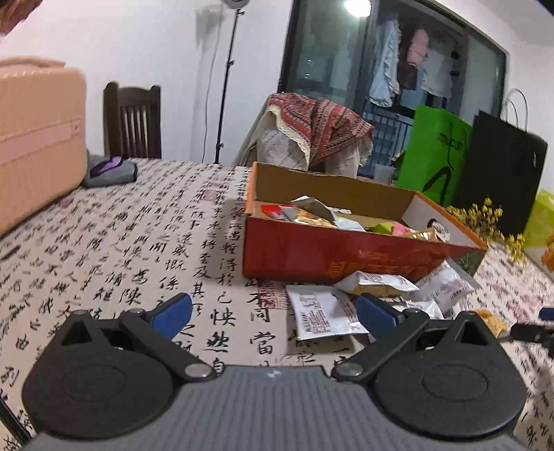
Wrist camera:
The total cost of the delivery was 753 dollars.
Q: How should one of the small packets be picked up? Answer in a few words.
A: Gently, by its edges
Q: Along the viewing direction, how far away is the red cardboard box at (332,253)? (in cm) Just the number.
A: 25.2
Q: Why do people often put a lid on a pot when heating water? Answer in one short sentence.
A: A lid keeps the heat in so the water boils faster.
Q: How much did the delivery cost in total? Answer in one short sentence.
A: The delivery cost 753 dollars in total.
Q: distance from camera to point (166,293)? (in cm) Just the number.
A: 22.4
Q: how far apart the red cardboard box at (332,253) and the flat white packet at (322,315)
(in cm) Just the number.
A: 6.7
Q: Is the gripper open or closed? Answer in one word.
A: Open
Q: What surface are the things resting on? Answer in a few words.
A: A table with a patterned cover
